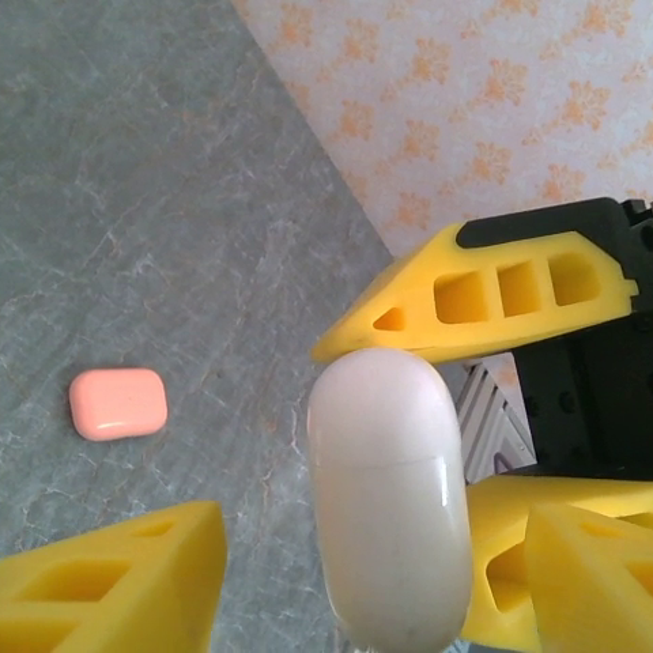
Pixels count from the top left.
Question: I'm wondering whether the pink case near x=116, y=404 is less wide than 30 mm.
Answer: no

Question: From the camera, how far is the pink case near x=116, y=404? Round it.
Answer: 33 cm

